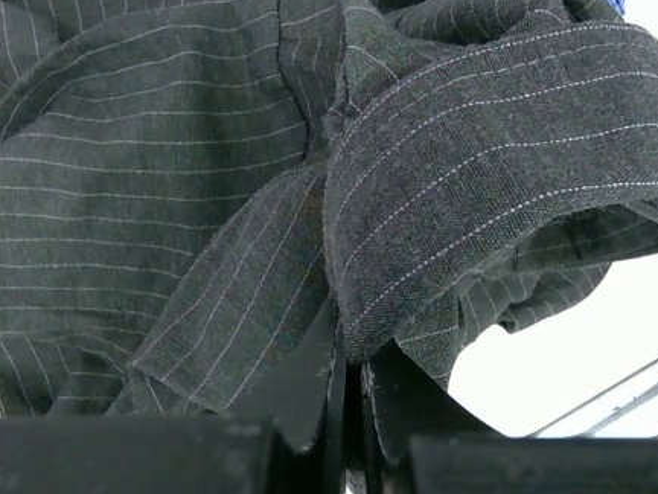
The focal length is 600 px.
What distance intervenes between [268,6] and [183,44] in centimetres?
4.0

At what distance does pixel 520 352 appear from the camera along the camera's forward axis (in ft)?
1.199

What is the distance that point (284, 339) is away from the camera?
0.174 meters

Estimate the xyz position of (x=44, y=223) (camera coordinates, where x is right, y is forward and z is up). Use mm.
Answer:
(-122, 259, 10)

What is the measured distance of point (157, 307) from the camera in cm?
27.9

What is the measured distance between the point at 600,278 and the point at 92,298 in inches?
11.18

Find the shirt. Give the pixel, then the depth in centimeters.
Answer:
(235, 163), 27.0 centimeters

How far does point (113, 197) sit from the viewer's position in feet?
0.859

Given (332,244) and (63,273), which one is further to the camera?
(63,273)

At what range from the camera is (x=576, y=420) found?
1.210 feet

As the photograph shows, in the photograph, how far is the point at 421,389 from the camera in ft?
0.295

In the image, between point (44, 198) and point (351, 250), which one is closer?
point (351, 250)

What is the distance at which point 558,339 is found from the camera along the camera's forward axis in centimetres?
37.2

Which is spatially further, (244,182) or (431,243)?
(244,182)

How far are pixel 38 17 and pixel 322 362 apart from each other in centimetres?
26.0

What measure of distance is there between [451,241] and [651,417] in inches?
14.04

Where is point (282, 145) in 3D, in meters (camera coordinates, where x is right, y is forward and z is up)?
(-0.021, 0.270, 0.046)

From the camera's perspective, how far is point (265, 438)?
3.9 cm
